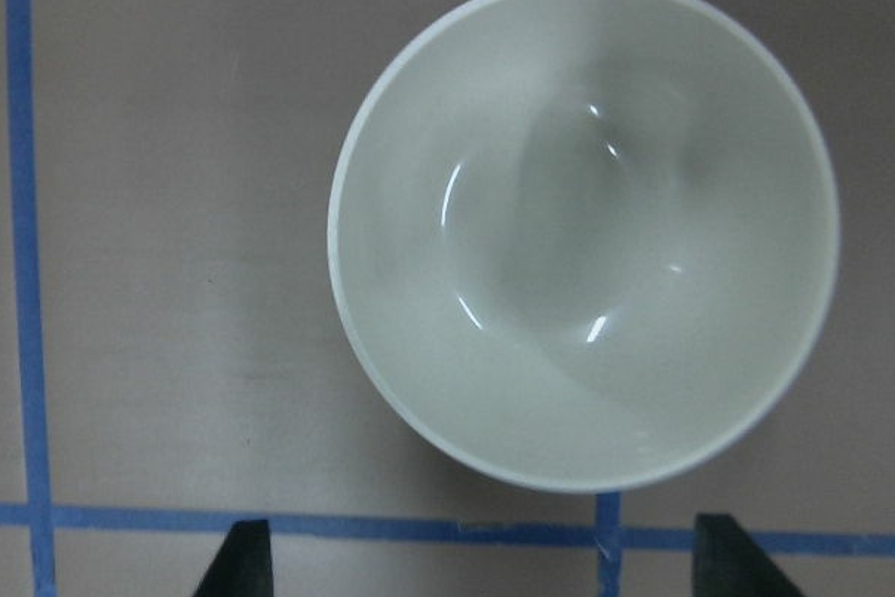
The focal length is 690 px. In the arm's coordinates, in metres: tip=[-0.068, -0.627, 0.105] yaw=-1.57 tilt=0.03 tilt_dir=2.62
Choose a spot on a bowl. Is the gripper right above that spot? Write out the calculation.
Bowl: pixel (584, 211)
Where the gripper would land: (466, 446)
Gap right in the image ≈ 0.049 m
Gap up in the image ≈ 0.071 m
Image right, in the arm's axes = (cos(yaw), sin(yaw)) = (cos(-1.57), sin(-1.57)) = (0.001, -1.000)
Image up, in the arm's axes = (-sin(yaw), cos(yaw)) = (1.000, 0.001)
Move = gap right · image right + gap up · image up = 0.049 · (0.001, -1.000) + 0.071 · (1.000, 0.001) = (0.071, -0.049) m
Goal = tip + move = (-0.068, -0.627) + (0.071, -0.049) = (0.003, -0.676) m
Distance to move = √(0.071² + (-0.049)²) = 0.086 m
Lined up (within 0.02 m)? 0.086 ≥ 0.02, so no
